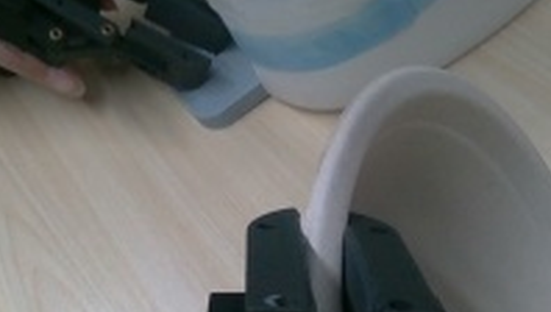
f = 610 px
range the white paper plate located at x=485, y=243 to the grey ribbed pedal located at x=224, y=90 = 6 inches
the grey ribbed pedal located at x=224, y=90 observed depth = 11 inches
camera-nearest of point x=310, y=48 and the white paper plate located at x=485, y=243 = the white paper plate located at x=485, y=243
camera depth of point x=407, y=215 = 6 inches
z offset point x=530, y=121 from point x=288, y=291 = 7 inches
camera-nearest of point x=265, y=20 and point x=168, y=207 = point x=265, y=20
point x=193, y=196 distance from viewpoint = 11 inches
